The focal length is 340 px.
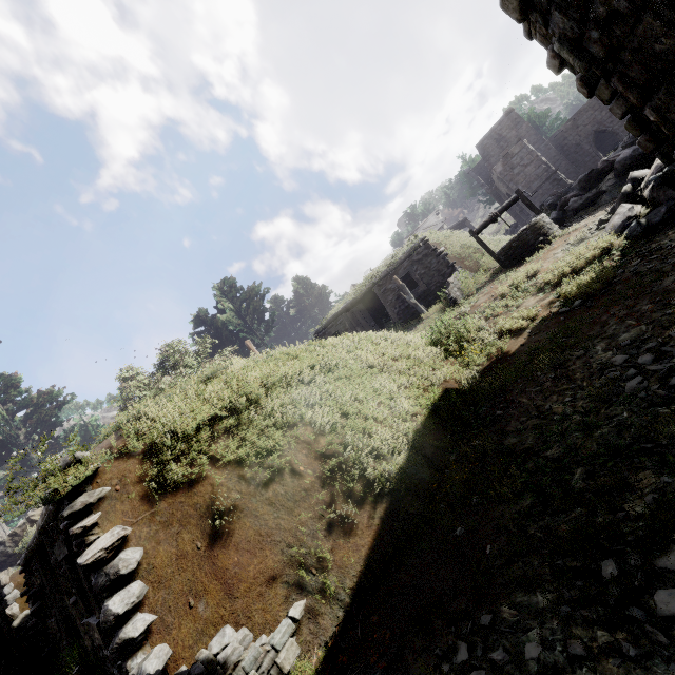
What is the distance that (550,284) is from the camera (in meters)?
7.38

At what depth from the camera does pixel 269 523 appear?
3.91 meters

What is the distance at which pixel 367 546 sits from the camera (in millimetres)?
3861

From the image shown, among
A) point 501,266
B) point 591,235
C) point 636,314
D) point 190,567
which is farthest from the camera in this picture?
point 501,266

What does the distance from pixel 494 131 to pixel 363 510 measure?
38413mm

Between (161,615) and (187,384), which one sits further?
(187,384)

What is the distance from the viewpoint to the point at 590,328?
5.20 meters

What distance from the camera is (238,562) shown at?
3.62 metres

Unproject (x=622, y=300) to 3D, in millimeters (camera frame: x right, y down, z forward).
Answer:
(4372, -574, 5172)

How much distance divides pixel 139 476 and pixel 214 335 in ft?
107

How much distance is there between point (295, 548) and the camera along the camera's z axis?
147 inches

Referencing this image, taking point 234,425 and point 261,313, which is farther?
point 261,313

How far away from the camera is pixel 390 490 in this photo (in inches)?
169

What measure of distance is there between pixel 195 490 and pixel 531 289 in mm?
8334

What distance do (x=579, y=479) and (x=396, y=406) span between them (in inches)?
113

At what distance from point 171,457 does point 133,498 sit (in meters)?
0.56

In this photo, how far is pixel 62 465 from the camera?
3592 mm

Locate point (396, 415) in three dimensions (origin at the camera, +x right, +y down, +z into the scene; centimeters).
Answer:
(95, 126, 550)

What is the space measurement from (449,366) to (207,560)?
5.62 meters

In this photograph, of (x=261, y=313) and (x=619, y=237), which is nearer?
(x=619, y=237)

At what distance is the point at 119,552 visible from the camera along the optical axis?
3.35m

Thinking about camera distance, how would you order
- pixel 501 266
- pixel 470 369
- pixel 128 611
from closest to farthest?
pixel 128 611 → pixel 470 369 → pixel 501 266

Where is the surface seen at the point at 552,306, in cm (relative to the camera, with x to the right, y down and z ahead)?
(424, -61, 666)
